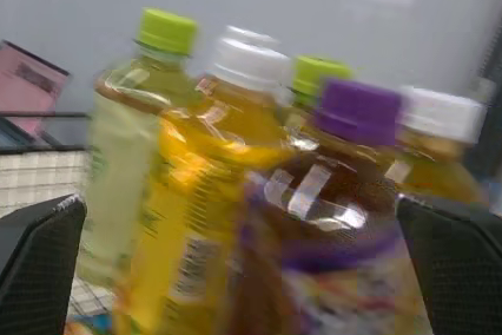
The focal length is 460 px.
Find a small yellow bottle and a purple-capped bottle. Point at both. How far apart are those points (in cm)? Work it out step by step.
Small yellow bottle: pixel (228, 135), depth: about 19.4 cm
Purple-capped bottle: pixel (322, 263), depth: about 13.9 cm
Gap in the image plane: about 5.0 cm
Depth gap = 19.4 - 13.9 = 5.5 cm
Distance = sqrt(gap in the image plane^2 + depth gap^2) = sqrt(5.0^2 + 5.5^2) = 7.4 cm
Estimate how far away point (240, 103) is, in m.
0.202
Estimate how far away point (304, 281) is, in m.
0.140
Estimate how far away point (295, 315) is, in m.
0.141
